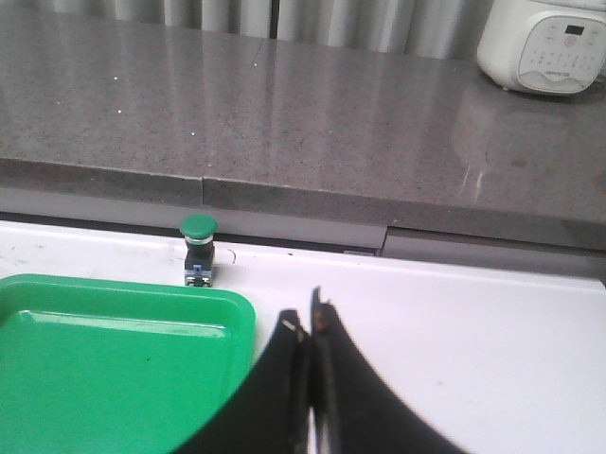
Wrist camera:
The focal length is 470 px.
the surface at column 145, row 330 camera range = 45.7 centimeters
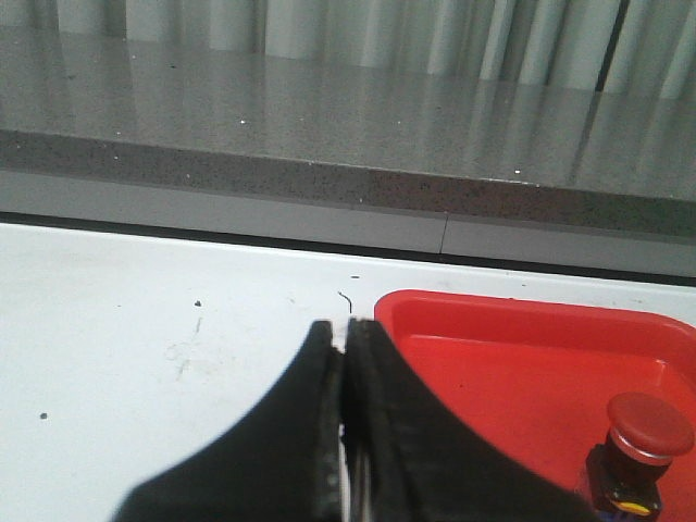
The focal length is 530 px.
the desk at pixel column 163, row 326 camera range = 41.2 centimeters
